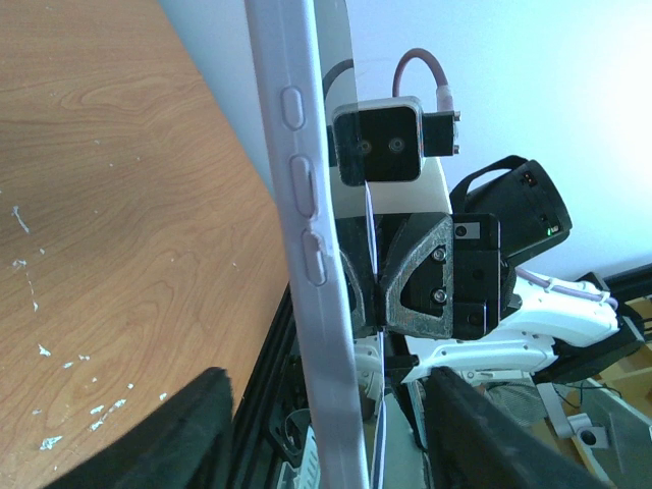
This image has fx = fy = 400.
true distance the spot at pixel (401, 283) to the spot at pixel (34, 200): 269 millimeters
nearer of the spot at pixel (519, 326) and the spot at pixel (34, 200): the spot at pixel (34, 200)
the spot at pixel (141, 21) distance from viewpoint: 516 millimeters
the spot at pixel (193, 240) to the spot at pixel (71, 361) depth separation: 175 millimeters
